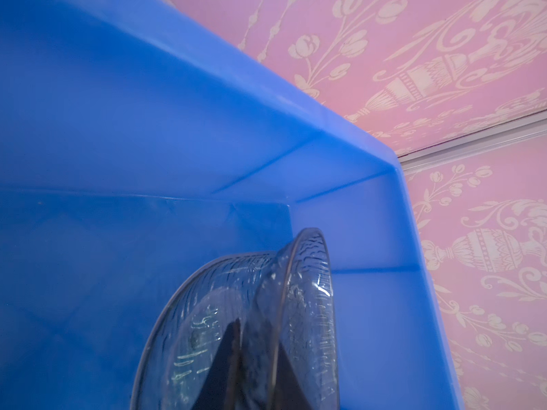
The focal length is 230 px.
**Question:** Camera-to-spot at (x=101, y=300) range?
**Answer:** Approx. 3.9 inches.

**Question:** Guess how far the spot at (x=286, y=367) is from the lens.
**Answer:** Approx. 2.8 inches.

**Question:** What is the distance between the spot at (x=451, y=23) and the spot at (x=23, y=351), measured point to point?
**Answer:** Approx. 12.8 inches.

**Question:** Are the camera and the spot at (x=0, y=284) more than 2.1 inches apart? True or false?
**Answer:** True.

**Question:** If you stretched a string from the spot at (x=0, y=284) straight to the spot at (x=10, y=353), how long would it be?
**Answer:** Approx. 0.9 inches.

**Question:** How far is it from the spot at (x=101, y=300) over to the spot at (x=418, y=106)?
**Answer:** Approx. 15.7 inches.

